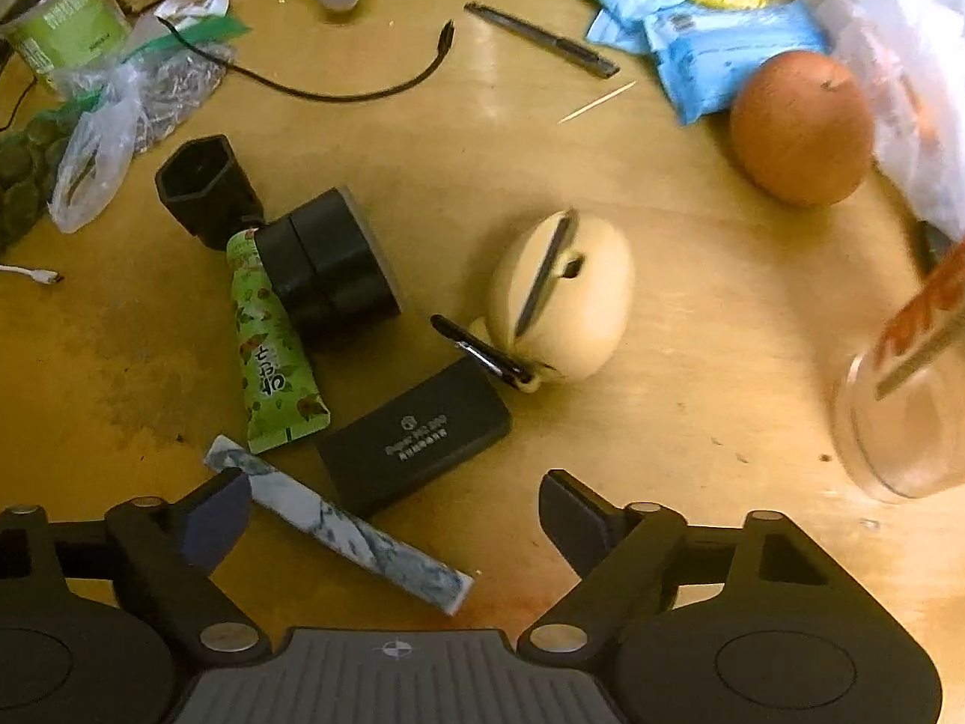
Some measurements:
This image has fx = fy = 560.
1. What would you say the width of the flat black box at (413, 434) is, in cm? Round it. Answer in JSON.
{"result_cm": 3}
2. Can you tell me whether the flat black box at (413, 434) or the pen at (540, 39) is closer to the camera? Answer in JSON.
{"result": "flat black box"}
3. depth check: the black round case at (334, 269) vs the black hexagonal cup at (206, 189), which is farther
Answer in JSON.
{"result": "black hexagonal cup"}
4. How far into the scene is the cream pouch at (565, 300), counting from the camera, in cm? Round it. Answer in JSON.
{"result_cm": 18}
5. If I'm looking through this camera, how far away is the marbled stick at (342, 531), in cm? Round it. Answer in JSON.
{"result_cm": 19}
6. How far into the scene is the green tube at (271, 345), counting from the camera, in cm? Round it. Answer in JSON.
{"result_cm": 21}
